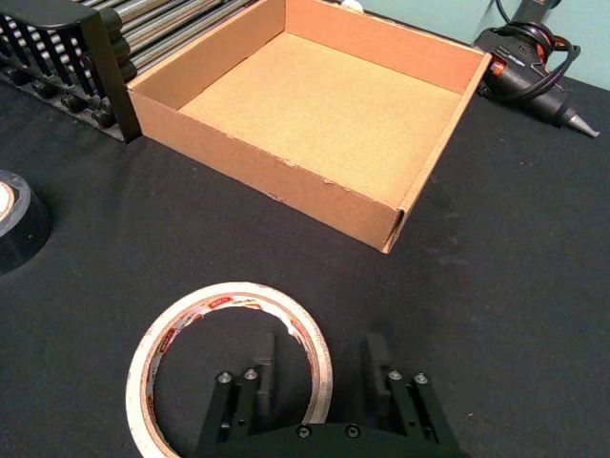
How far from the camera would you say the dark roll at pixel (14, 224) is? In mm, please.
193mm.

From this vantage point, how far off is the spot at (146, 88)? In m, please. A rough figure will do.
0.25m.

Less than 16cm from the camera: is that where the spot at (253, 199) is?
No.

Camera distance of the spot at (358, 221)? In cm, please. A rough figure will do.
22cm.

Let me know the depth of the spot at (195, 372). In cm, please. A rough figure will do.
18cm.

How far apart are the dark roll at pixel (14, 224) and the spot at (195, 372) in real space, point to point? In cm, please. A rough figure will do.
12cm.

